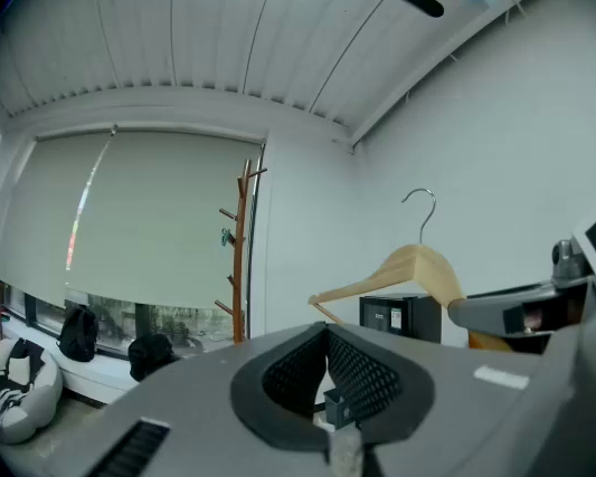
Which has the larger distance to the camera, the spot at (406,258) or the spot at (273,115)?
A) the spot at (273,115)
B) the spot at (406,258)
A
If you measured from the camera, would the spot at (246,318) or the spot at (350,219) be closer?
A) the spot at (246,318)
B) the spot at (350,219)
A
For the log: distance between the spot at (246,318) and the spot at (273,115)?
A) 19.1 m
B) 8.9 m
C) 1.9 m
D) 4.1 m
C
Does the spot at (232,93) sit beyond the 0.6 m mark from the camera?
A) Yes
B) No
A
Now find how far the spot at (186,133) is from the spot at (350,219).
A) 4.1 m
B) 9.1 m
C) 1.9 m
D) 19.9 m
C
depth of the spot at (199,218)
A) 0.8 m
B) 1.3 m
B
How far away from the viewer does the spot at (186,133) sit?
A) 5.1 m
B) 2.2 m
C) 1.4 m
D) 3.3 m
C
